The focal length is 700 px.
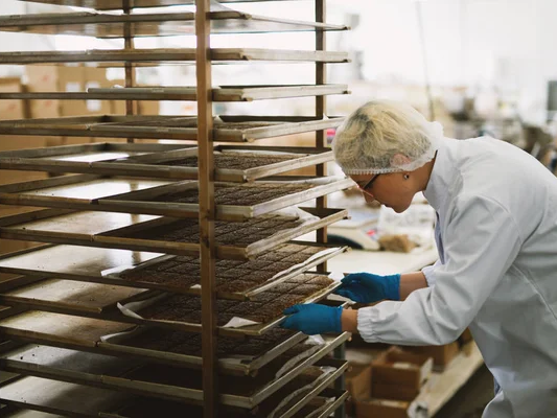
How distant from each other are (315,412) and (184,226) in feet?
2.26

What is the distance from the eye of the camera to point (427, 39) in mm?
12460

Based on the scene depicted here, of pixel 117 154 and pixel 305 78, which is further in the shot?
pixel 305 78

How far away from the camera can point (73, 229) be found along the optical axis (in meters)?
2.21

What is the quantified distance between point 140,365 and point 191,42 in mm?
3120

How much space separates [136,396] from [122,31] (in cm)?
123

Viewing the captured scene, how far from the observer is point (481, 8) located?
12.3 metres

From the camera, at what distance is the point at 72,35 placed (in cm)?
251

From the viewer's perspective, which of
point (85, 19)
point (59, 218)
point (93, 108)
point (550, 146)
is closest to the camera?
point (85, 19)

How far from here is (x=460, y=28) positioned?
40.4 ft

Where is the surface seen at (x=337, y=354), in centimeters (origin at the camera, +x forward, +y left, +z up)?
(289, -24, -60)

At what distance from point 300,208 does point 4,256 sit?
39.0 inches

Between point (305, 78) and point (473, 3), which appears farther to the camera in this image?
point (473, 3)

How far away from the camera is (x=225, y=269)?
6.81 ft

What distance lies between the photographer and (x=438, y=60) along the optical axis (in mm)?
12465

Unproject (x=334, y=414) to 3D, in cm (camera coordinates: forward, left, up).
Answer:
(255, -21, -75)

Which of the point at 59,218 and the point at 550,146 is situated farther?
the point at 550,146

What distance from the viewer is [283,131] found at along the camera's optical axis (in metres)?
1.80

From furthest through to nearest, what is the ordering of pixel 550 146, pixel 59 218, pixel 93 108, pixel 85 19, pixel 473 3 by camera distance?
1. pixel 473 3
2. pixel 550 146
3. pixel 93 108
4. pixel 59 218
5. pixel 85 19

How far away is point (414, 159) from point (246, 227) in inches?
20.5

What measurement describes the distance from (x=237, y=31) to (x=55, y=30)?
0.58 m

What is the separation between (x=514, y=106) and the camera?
10213 mm

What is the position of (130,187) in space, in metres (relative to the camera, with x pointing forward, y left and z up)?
(2.50, 0.53, 0.08)
